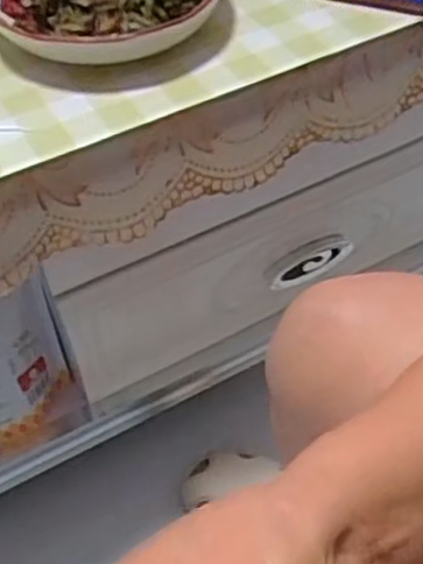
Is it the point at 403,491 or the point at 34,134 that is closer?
the point at 403,491

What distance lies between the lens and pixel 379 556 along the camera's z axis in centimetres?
24.7

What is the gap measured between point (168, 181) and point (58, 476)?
431 millimetres

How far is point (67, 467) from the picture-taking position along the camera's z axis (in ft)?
2.900

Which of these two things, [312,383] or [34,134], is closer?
[312,383]

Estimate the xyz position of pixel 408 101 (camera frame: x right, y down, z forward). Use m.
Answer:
(0.190, -0.172, 0.723)

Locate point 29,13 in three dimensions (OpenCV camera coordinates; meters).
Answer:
(-0.158, -0.233, 0.669)

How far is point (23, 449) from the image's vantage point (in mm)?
827

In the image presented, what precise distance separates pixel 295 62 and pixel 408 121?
225 millimetres

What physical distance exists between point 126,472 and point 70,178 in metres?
0.460

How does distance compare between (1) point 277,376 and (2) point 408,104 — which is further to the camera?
(2) point 408,104

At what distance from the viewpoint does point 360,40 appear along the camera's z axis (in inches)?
26.31

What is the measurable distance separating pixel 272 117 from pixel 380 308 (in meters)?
0.261

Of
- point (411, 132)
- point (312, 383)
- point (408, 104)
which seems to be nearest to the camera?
point (312, 383)

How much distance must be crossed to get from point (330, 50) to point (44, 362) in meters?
0.431

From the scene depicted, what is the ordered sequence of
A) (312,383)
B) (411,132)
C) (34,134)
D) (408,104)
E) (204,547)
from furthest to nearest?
(411,132) → (408,104) → (34,134) → (312,383) → (204,547)

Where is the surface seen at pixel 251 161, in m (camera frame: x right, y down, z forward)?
(0.036, -0.107, 0.671)

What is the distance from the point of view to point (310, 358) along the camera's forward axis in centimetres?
44.9

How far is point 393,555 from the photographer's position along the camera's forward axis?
252 mm

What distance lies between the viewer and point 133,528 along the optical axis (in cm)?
95.1

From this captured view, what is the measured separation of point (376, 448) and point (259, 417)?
27.87 inches

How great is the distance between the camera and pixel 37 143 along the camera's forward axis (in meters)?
0.585

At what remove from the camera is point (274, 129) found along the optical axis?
66.4cm
